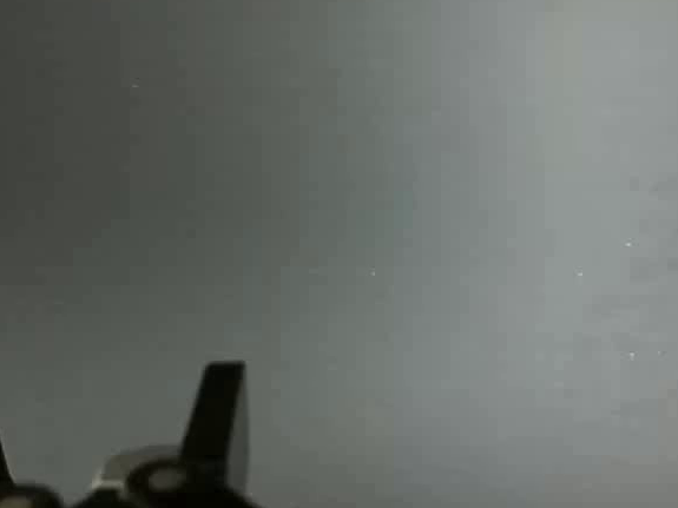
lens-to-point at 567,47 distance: 541 millimetres
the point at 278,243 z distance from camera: 657 millimetres
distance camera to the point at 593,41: 535 millimetres
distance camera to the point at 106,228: 692 millimetres
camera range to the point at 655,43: 528 millimetres
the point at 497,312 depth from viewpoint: 642 millimetres
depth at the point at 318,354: 699 millimetres
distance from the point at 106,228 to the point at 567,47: 375 millimetres
